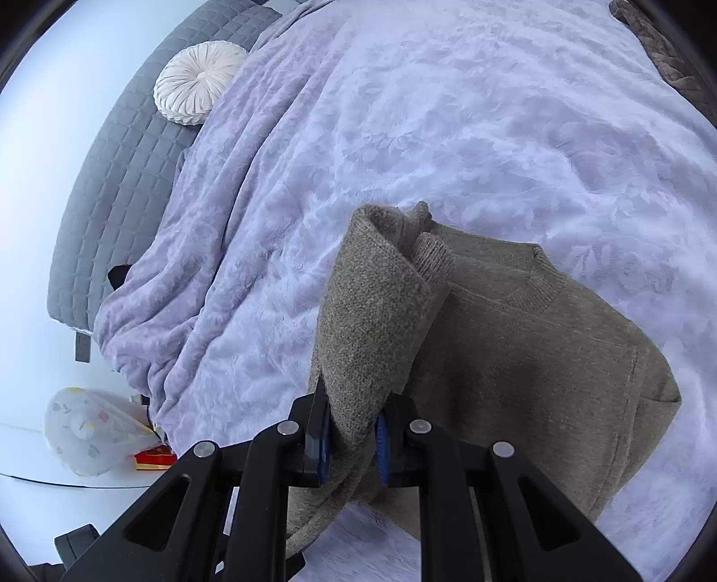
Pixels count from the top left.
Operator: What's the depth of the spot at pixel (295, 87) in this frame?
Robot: 20.1 inches
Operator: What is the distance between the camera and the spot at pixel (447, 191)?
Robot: 10.0 inches
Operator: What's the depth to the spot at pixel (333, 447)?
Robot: 3.9 inches
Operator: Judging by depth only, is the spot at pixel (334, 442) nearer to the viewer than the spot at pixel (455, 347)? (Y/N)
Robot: Y
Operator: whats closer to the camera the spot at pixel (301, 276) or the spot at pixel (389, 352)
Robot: the spot at pixel (389, 352)
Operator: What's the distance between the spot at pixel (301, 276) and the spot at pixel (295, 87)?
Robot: 20.3 inches
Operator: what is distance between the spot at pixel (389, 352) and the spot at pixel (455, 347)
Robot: 6.1 inches
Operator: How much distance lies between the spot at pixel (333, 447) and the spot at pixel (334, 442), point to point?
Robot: 0.1 inches
